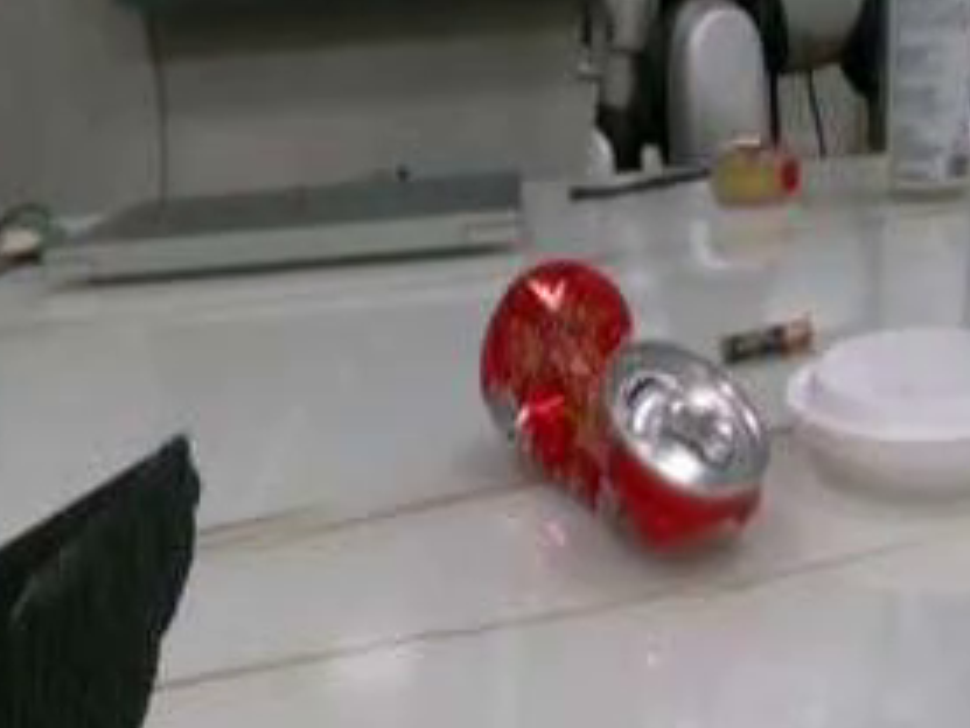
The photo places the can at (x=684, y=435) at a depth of 33.4 cm.
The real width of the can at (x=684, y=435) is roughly 5.1 cm.
